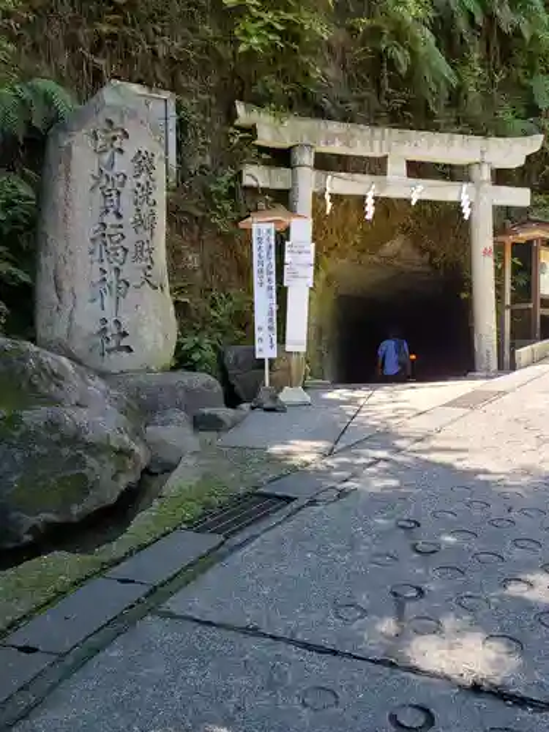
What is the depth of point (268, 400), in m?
7.258
